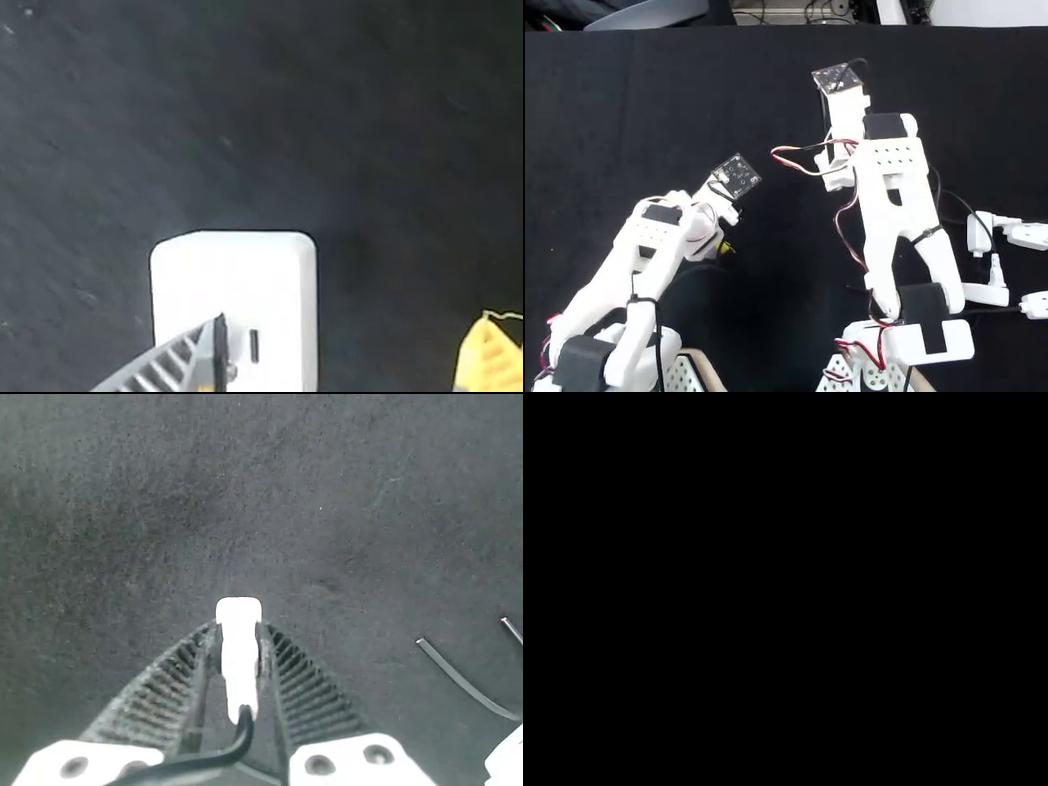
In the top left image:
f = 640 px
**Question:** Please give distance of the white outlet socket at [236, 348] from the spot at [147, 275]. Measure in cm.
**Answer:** 3.3 cm.

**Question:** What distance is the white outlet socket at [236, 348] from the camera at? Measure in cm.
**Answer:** 12.0 cm.

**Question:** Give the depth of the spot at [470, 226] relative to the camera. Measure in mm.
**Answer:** 130 mm.

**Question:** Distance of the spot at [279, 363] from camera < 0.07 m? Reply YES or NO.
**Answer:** NO.

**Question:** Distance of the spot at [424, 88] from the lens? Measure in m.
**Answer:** 0.130 m.

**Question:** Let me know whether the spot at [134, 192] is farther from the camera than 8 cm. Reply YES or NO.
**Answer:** YES.

